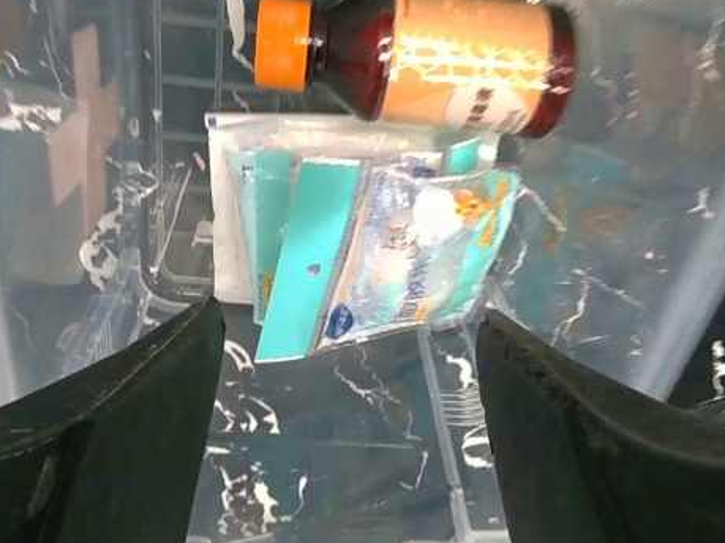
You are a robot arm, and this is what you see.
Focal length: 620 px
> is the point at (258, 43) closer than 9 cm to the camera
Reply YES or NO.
NO
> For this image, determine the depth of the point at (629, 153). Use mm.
255 mm
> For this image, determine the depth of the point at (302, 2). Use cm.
18.6 cm
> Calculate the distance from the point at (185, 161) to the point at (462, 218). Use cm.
11.0 cm
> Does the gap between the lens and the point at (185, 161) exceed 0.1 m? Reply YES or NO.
YES
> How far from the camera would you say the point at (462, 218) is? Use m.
0.222 m
